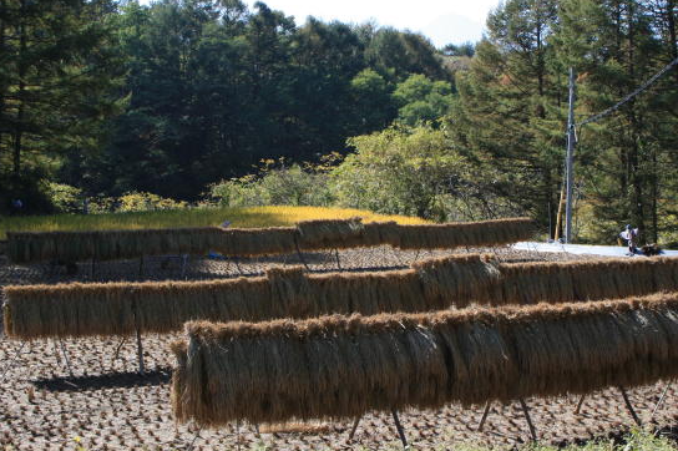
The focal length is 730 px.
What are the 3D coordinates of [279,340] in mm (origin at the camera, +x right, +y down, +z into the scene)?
(-561, 1091, 6880)

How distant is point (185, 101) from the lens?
56.9 metres

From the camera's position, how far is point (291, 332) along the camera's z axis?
695cm

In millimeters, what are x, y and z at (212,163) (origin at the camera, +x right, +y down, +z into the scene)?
(-9925, -4839, 56658)

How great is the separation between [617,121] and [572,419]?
2704 cm

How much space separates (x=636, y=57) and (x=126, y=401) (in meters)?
29.5

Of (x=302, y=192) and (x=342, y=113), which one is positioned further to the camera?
(x=342, y=113)

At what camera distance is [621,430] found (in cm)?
821

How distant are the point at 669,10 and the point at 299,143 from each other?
35907mm

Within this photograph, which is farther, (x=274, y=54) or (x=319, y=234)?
(x=274, y=54)

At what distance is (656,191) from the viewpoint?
32415 millimetres

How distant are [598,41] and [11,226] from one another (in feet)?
83.9

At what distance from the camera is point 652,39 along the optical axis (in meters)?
30.9

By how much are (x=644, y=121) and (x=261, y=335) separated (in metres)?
28.9

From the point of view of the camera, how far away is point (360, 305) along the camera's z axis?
10.8 m

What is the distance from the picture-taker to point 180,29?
2420 inches

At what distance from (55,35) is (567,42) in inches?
893

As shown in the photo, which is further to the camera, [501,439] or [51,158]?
[51,158]

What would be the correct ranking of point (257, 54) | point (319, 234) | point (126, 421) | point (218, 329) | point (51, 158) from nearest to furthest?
point (218, 329) → point (126, 421) → point (319, 234) → point (51, 158) → point (257, 54)

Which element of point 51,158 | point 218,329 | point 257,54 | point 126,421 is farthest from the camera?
point 257,54

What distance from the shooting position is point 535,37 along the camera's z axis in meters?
41.8

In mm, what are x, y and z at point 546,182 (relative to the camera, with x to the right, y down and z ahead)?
(11666, -2425, 41259)

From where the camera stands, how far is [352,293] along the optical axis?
10839 millimetres
